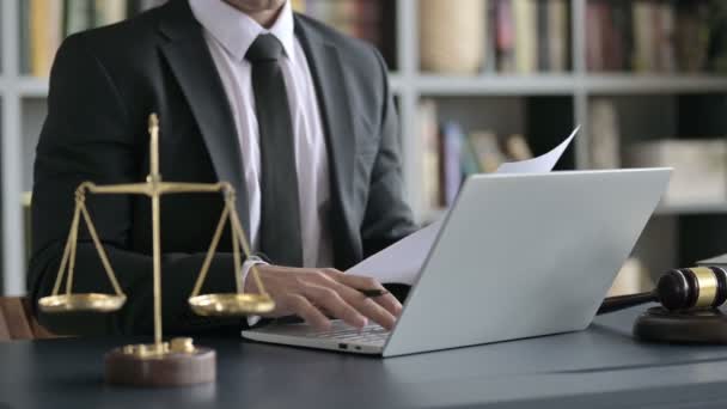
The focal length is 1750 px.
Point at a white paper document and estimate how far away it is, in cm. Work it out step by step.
Location: (422, 239)
Opposite edges: (350, 273), (578, 129)
Size in the image = sqrt((578 - 350)^2 + (273 - 129)^2) = 270 px
Real size: about 29.9 cm
Depth = focal length * real size / size in the image = 1750 * 29.9 / 270 = 193.8 cm
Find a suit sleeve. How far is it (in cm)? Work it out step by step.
Location: (104, 160)
Opposite edges: (59, 50), (145, 333)
Size in the image = sqrt((145 - 59)^2 + (333 - 50)^2) = 296 px
Real size: about 38.8 cm
Depth = focal length * real size / size in the image = 1750 * 38.8 / 296 = 229.4 cm
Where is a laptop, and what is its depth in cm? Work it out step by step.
Location: (508, 262)
Opposite edges: (246, 337), (666, 187)
Size in the image = sqrt((666 - 246)^2 + (337 - 187)^2) = 446 px
Real size: about 47.1 cm
Depth = focal length * real size / size in the image = 1750 * 47.1 / 446 = 184.8 cm
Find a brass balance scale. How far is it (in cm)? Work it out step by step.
Location: (220, 305)
Opposite edges: (151, 116), (167, 384)
Size in the image = sqrt((167 - 151)^2 + (384 - 116)^2) = 268 px
Real size: about 25.8 cm
Depth = focal length * real size / size in the image = 1750 * 25.8 / 268 = 168.5 cm
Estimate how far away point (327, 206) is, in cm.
257.1
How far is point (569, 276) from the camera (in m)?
1.937
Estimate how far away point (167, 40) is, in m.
2.441
